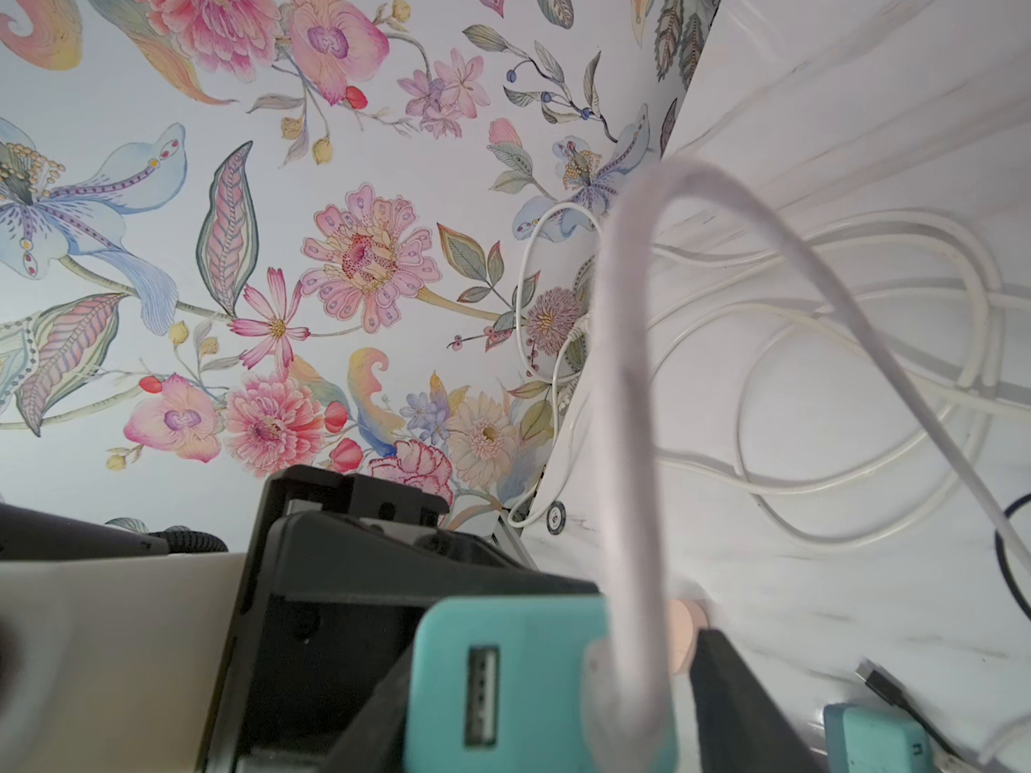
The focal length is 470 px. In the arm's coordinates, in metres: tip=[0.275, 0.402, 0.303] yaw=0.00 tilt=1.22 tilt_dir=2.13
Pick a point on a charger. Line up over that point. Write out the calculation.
Charger: pixel (517, 711)
Where the gripper would land: (1019, 663)
Error right in the image ≈ 0.018 m (measured in the arm's xy plane; from this camera angle, the point appears left of the landing spot)
Error up in the image ≈ -0.004 m
Image right, in the arm's axes = (cos(yaw), sin(yaw)) = (cos(0.00), sin(0.00)) = (1.000, 0.000)
Image up, in the arm's axes = (-sin(yaw), cos(yaw)) = (0.000, 1.000)
Move = error right * image right + error up * image up = 0.018 * (1.000, 0.000) + (-0.004) * (0.000, 1.000) = (0.018, -0.004) m
Goal = tip + move = (0.275, 0.402) + (0.018, -0.004) = (0.293, 0.398) m
Length of the move = sqrt(0.018^2 + (-0.004)^2) = 0.018 m
Lined up before moving (within 0.02 m)? 0.018 < 0.02, so yes
